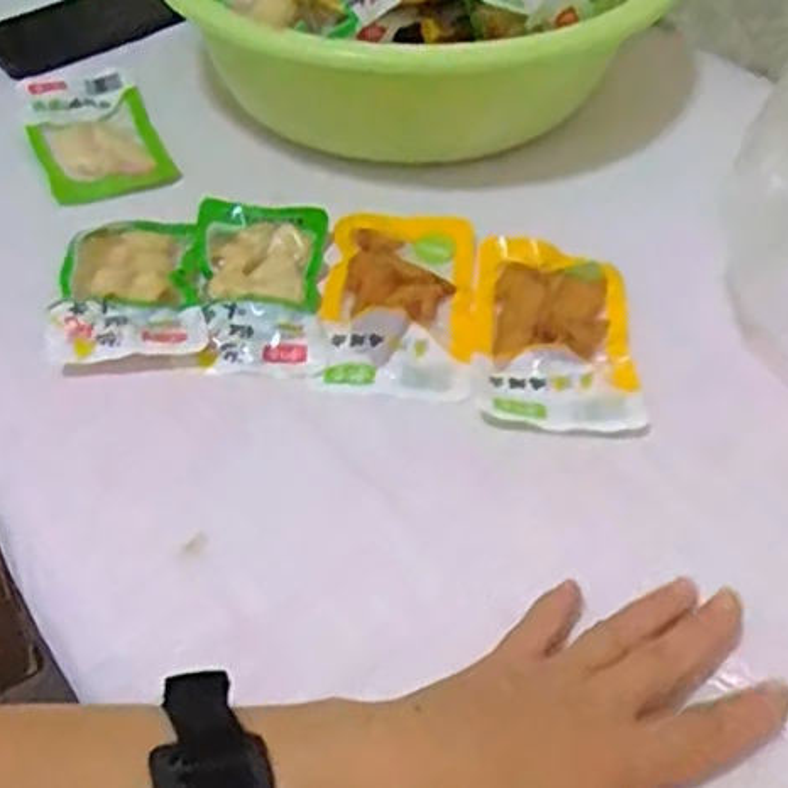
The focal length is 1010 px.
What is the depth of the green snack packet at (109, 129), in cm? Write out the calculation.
Opposite edges: (31, 149), (151, 121)
Actual span ≈ 8.3 cm
Apparent span = √((151 - 31)² + (149 - 121)²) = 123 px
Depth = focal length · actual span / apparent span = 1010 · 8.3 / 123 = 68.2 cm
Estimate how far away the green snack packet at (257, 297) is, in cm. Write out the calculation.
Opposite edges: (259, 205), (259, 372)
Actual span ≈ 9.2 cm
Apparent span = 372 - 205 = 167 px
Depth = focal length · actual span / apparent span = 1010 · 9.2 / 167 = 55.6 cm
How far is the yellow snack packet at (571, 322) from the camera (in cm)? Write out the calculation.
Opposite edges: (545, 241), (545, 431)
Actual span ≈ 10.0 cm
Apparent span = 431 - 241 = 190 px
Depth = focal length · actual span / apparent span = 1010 · 10.0 / 190 = 53.2 cm
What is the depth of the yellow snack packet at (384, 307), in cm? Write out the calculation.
Opposite edges: (394, 215), (394, 396)
Actual span ≈ 9.9 cm
Apparent span = 396 - 215 = 181 px
Depth = focal length · actual span / apparent span = 1010 · 9.9 / 181 = 55.2 cm
